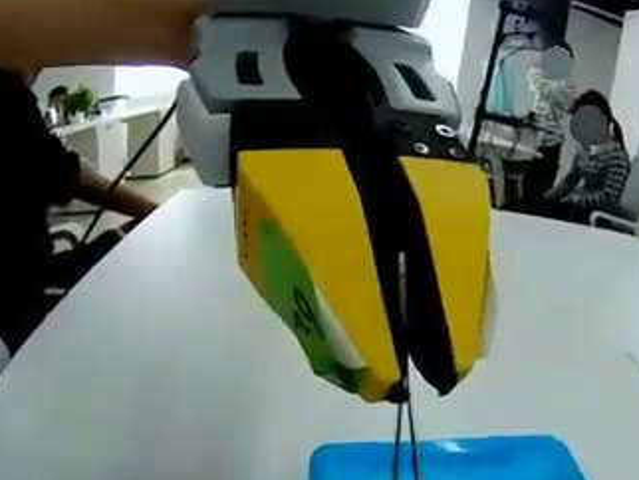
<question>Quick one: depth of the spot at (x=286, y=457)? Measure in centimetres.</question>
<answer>about 21.3 centimetres</answer>
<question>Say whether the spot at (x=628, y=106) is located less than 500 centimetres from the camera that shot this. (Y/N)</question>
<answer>Y</answer>
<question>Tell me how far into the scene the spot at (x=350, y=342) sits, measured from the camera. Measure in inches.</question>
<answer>about 2.4 inches</answer>
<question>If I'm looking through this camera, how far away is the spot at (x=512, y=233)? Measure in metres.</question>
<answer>about 0.617 metres</answer>
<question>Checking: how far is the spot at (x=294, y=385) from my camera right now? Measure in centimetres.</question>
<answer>about 27.1 centimetres</answer>
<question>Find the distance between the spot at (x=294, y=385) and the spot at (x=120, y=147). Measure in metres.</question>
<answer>about 3.707 metres</answer>
